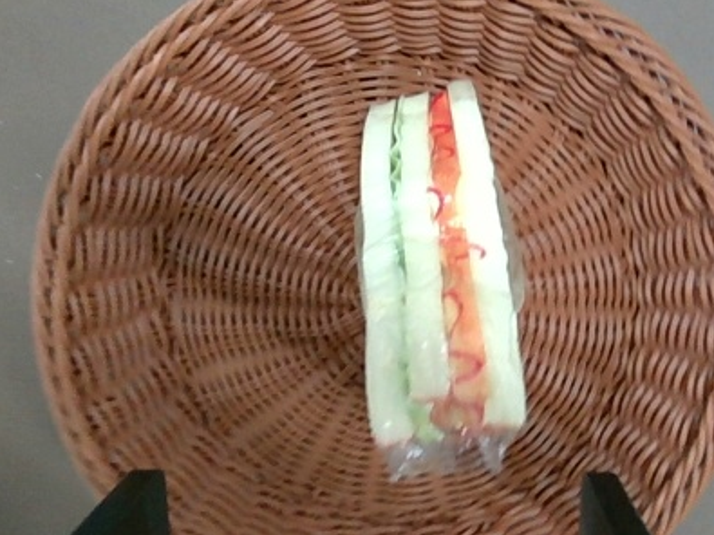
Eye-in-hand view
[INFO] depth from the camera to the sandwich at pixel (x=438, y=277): 22 cm
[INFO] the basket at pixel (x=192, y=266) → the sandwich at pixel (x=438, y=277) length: 15 cm
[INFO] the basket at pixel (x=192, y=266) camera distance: 33 cm
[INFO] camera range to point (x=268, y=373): 33 cm
